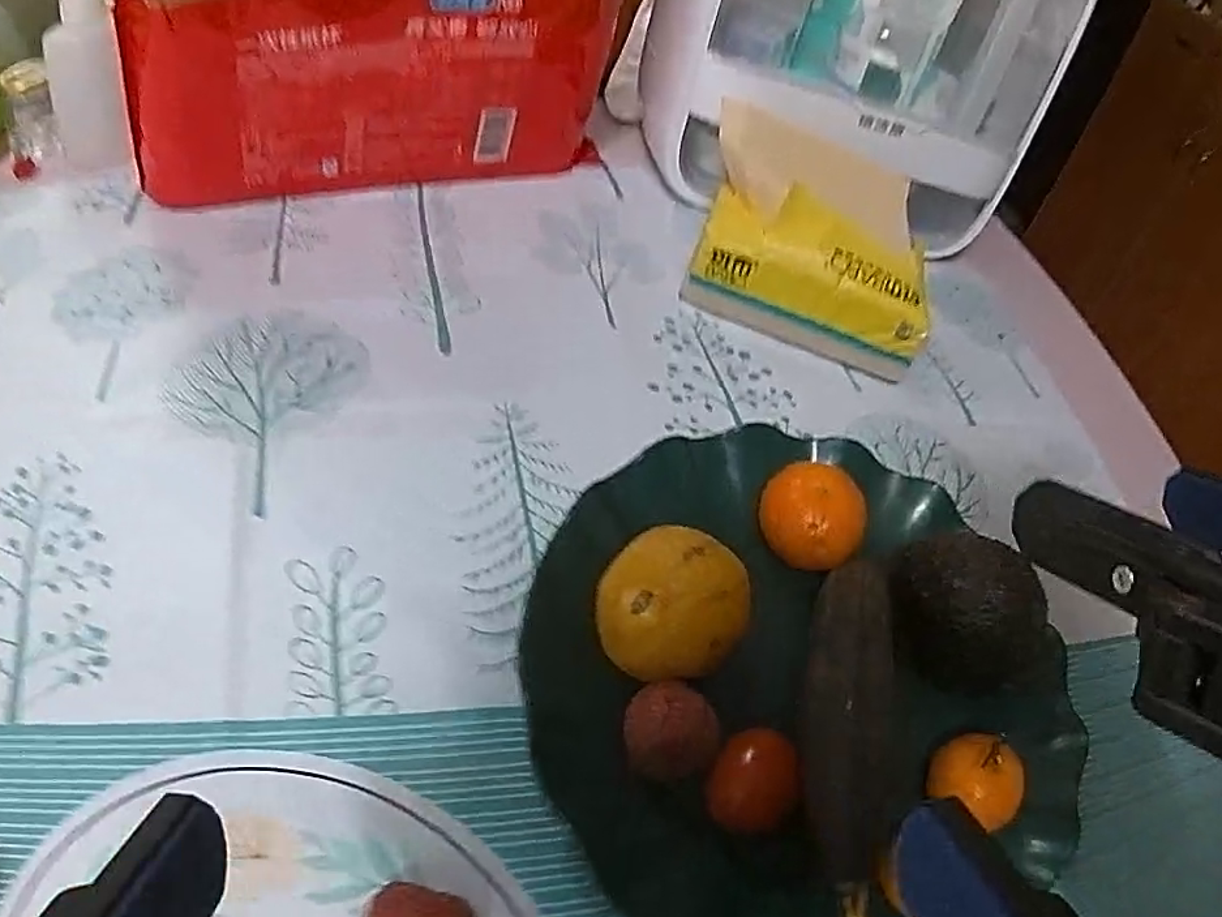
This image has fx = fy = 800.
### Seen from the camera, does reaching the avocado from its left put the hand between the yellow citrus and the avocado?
Yes

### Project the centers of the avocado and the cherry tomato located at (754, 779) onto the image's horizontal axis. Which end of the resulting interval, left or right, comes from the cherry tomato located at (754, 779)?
Left

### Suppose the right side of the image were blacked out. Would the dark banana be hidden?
Yes

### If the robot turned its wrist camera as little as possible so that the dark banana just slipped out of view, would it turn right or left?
Left

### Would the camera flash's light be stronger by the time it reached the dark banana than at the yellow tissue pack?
Yes

